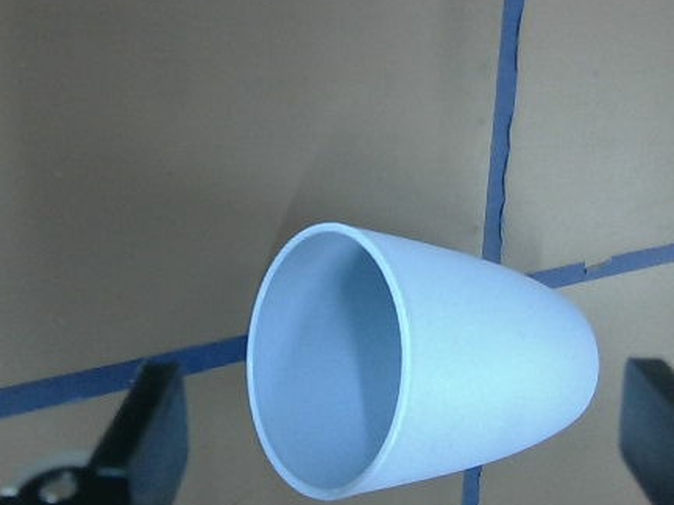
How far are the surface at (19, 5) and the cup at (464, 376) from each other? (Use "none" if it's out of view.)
It's about 14.2 centimetres.
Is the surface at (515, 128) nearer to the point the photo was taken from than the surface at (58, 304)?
no
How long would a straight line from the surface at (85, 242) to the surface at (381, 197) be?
Just about 9.6 centimetres.
